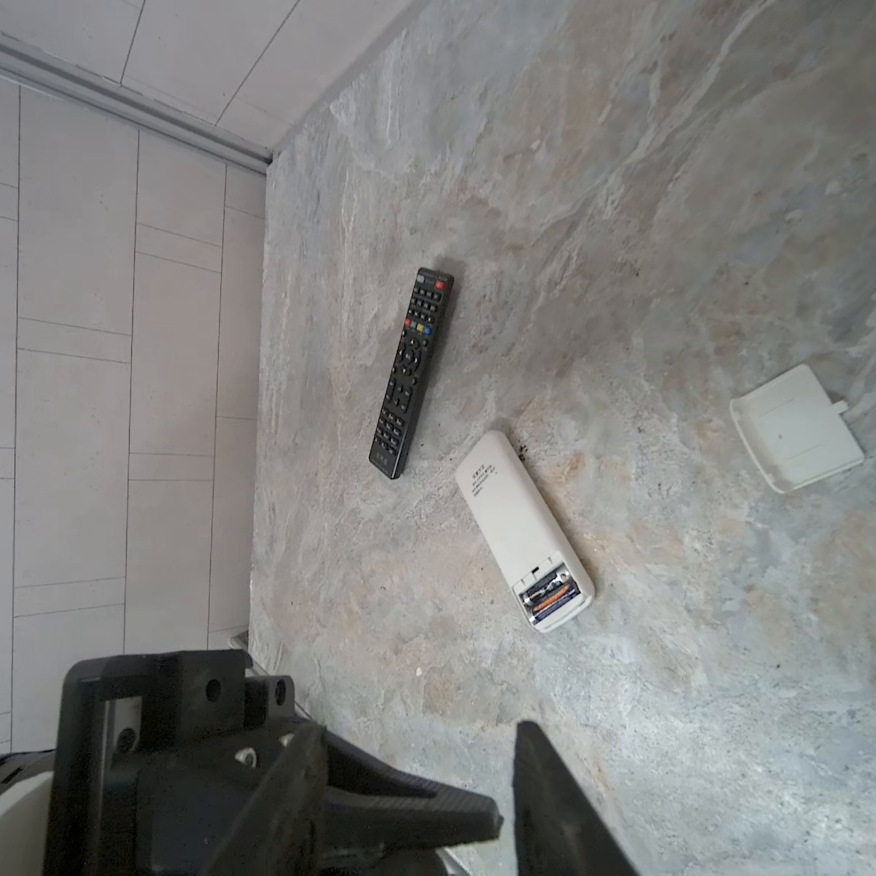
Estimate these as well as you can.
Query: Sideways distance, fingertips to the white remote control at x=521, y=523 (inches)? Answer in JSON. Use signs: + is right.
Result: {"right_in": 3.3}
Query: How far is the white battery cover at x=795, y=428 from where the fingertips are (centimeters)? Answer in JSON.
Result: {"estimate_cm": 24.3}
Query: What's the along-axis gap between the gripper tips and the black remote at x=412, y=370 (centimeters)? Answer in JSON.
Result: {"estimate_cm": 36.7}
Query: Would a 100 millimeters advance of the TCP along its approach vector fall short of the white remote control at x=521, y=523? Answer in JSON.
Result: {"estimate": true}
